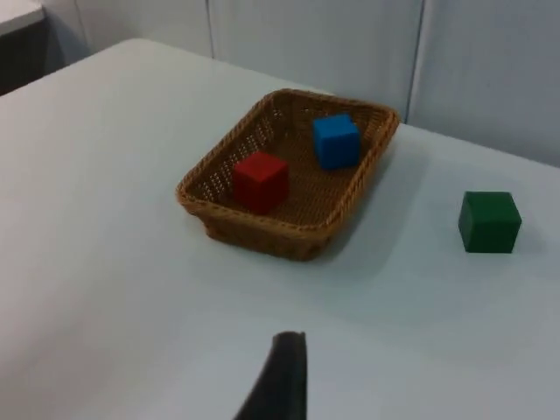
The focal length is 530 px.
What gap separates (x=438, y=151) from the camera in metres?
0.748

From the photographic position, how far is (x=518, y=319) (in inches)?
20.50

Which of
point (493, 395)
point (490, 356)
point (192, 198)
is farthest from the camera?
point (192, 198)

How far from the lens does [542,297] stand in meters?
0.542

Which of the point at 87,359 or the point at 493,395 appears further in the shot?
the point at 87,359

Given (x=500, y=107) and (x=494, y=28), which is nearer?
(x=494, y=28)

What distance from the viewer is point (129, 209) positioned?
67.4 cm

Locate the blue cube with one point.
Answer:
[337,141]

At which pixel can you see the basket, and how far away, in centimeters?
(263, 237), 57.2 centimeters

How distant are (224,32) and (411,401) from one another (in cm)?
73.5

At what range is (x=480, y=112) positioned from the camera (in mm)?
761

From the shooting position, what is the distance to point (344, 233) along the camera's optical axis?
626mm

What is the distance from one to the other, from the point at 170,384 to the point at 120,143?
0.436m

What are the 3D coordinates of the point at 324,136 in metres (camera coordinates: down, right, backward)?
(-0.112, 0.057, -0.672)

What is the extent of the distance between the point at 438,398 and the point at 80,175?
1.771 ft

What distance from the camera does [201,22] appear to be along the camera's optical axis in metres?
0.978

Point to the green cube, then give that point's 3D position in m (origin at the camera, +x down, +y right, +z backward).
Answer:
(489, 221), at (-0.004, 0.219, -0.560)

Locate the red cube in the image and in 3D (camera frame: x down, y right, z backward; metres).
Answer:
[261,181], at (-0.050, -0.020, -0.606)

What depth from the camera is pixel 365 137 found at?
29.12 inches

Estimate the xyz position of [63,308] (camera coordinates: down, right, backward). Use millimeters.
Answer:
(86, -222, -553)

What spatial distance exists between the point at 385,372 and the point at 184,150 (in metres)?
0.449
